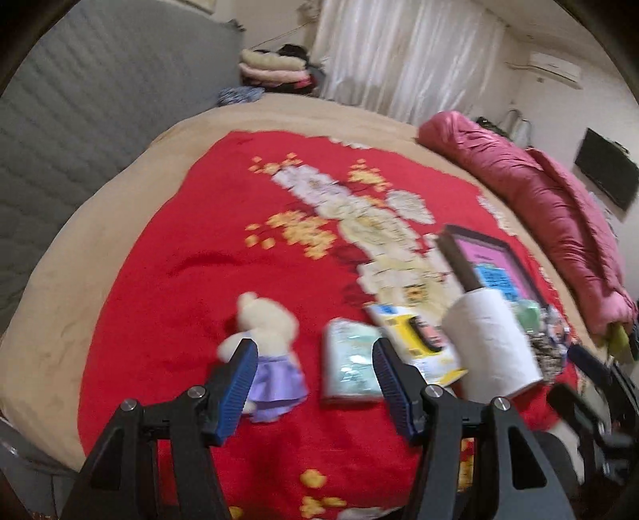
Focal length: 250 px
Along the camera's viewing axis, the spot at pixel (274,153) is 20 in out.
The spot at pixel (287,200) and the spot at pixel (149,260) sit about 9 in from each other.
In this image, the depth of the spot at pixel (287,200) is roughly 15 in.
The spot at pixel (135,341) lies at roughly 7 in from the camera.
In this image, the depth of the spot at pixel (472,289) is roughly 12 in.
The camera is separated from the spot at pixel (161,282) by 9 in.
The camera sees the spot at pixel (149,260) at a depth of 9 in.
The distance between the camera and the spot at pixel (471,323) comes out to 9 in.
